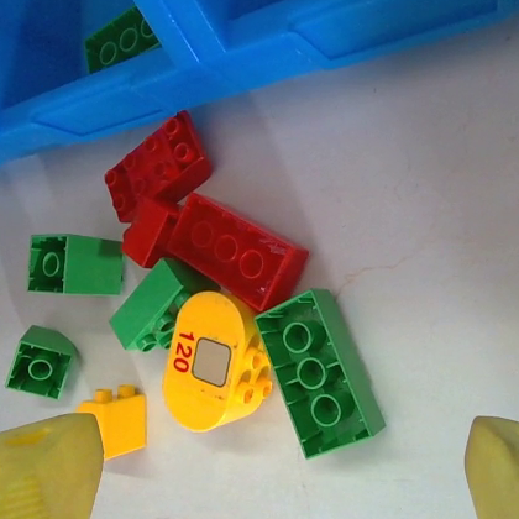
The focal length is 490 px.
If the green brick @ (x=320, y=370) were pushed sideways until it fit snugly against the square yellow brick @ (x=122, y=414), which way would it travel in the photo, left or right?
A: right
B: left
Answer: B
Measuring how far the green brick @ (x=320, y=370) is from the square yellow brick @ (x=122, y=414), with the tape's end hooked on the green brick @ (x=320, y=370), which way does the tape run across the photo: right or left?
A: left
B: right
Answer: A
